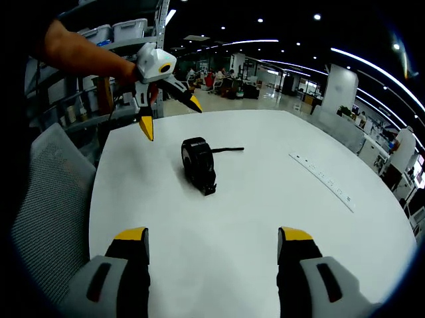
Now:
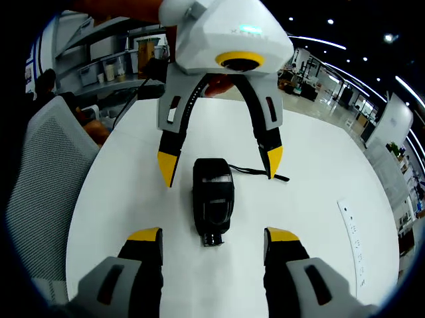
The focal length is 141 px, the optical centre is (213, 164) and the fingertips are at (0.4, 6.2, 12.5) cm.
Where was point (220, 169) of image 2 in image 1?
[199, 139]
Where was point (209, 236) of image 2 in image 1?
[206, 186]
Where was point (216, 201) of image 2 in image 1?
[203, 152]
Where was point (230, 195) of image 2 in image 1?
[210, 152]
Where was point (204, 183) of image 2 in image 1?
[192, 146]
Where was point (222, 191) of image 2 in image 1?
[205, 146]
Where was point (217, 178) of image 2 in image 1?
[200, 142]
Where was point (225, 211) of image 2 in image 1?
[209, 161]
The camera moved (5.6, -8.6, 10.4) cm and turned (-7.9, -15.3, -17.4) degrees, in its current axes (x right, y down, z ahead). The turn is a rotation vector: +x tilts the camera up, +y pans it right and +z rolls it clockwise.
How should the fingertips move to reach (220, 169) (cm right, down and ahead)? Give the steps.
Match in image 1: (199, 139)
Lens distortion: small
With the camera's turn undone = (199, 139) rotated by (7.9, 15.3, 17.4) degrees = (248, 121)
Disparity in y = 121 - 169 = -48 px
Pixels from centre = 121 - 164 = -43 px
Depth = (focal length * move down - pixels from centre * move ahead) / disparity = (141 * (-8.6) - (-43) * 10.4) / (-48) = (-1212.6 - (-447.2)) / (-48) = -765.4 / (-48) = 15.9 cm
Right of the camera = (x - centre x) * depth / focal length = (220 - 213) * 15.9 / 141 = 0.8 cm
Down from the camera = (y - centre y) * depth / focal length = (169 - 164) * 15.9 / 141 = 0.6 cm
From the fingertips = (right, down, depth) - fingertips = (0.8, 0.6, 15.9) - (0.4, 6.2, 12.5) = (0.4, -5.6, 3.4) cm
Between the fingers? no
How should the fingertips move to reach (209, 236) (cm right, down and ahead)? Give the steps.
Match in image 1: (206, 186)
Lens distortion: too large to triangulate
Estimated depth ~ 16.2 cm
Right of the camera ~ -0.5 cm
Down from the camera ~ 9.1 cm
From the fingertips = (right, down, depth) - fingertips = (-0.5, 9.1, 16.2) - (0.4, 6.2, 12.5) = (-0.9, 2.9, 3.7) cm
Between the fingers? no
